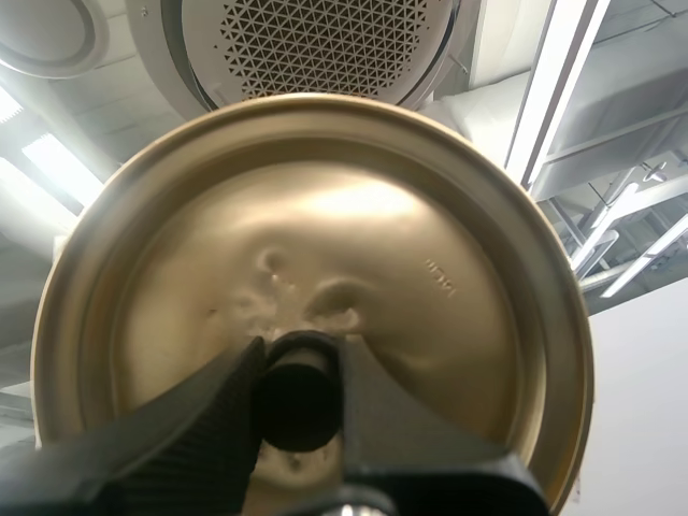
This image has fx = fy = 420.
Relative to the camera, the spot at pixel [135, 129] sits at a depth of 228.0 centimeters.
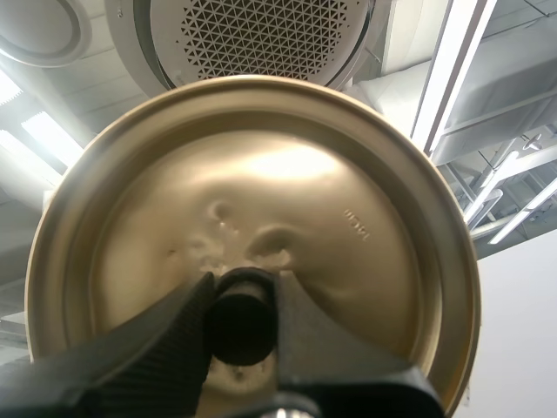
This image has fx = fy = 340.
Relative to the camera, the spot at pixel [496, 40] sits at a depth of 216.1 centimeters.
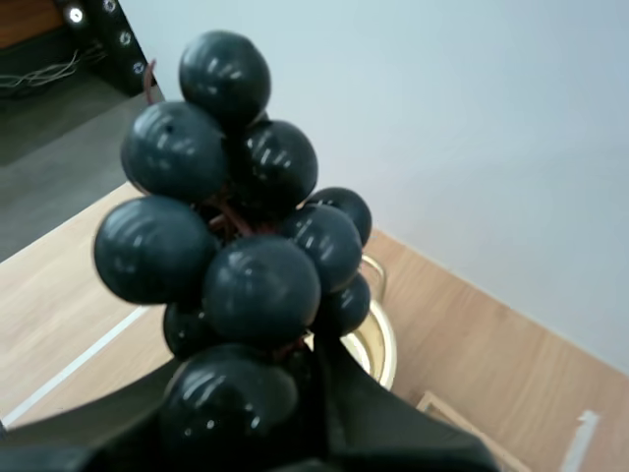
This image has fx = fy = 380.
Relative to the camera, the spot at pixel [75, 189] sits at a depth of 176.3 centimeters.
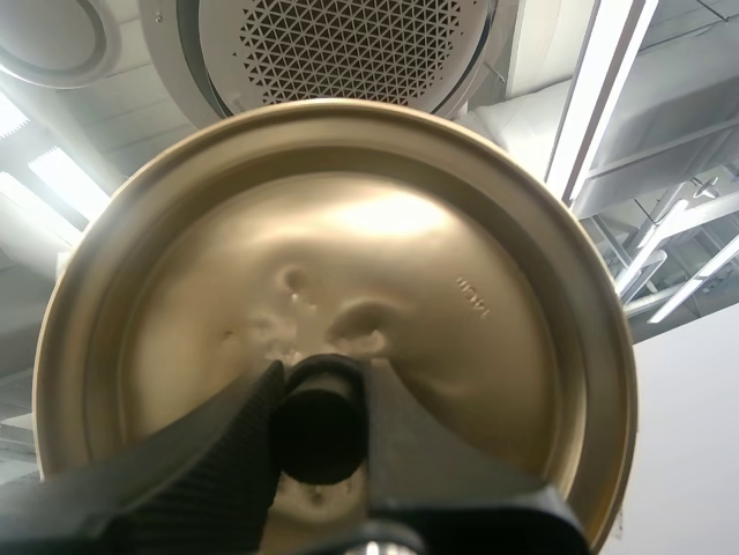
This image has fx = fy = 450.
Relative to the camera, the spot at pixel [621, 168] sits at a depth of 243.8 centimeters.
